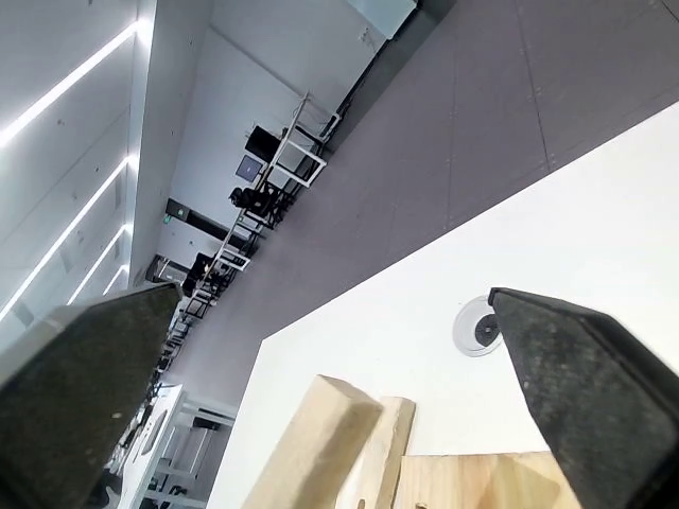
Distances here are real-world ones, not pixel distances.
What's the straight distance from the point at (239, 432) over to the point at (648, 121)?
81.5 cm or so.
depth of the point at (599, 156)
Maybe 27.3 cm.
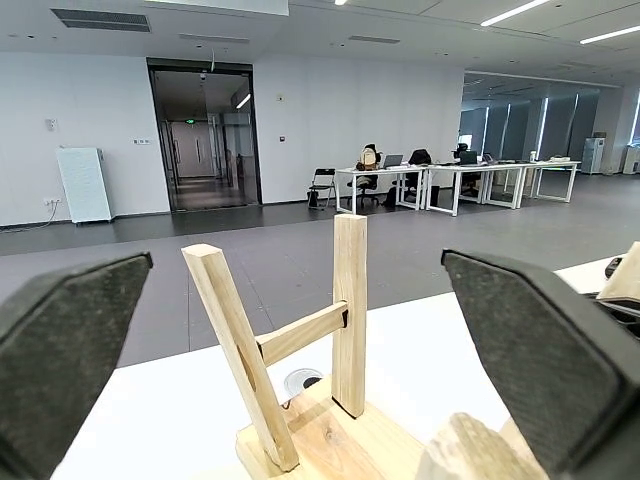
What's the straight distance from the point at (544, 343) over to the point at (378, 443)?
26.9 cm or so.
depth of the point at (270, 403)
Maybe 23.2 cm.
